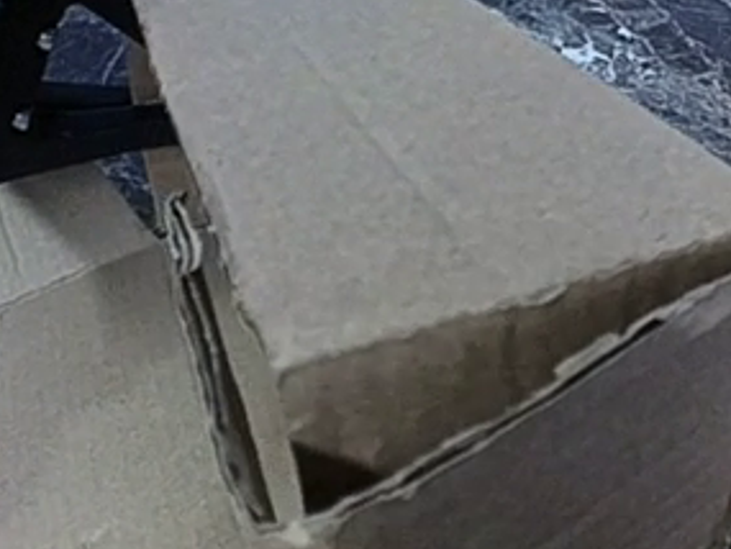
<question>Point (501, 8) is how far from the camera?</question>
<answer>Depth: 0.476 m.</answer>
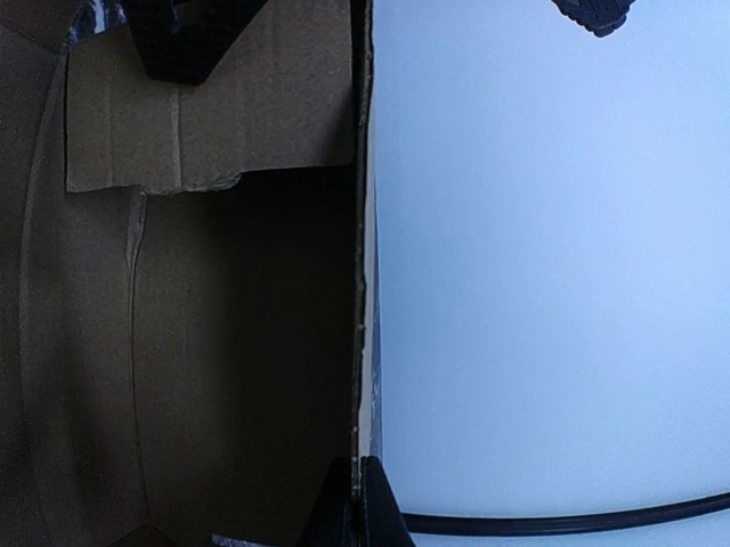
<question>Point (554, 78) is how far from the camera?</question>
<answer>Depth: 0.503 m.</answer>
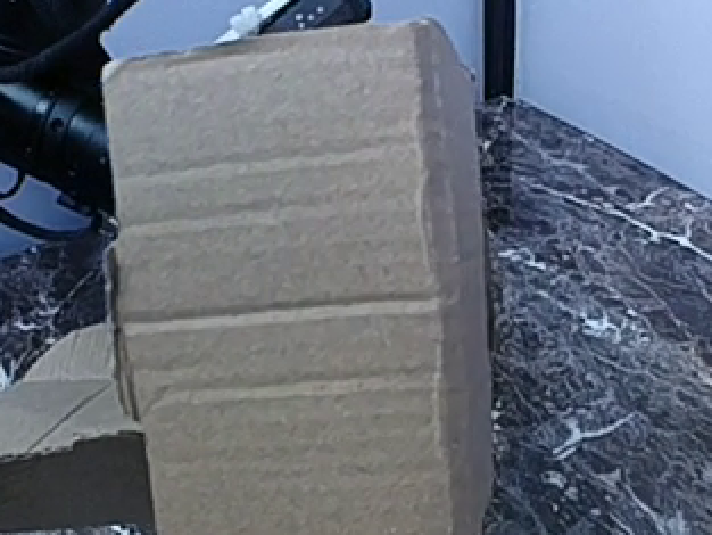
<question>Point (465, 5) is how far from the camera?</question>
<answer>Depth: 0.943 m.</answer>
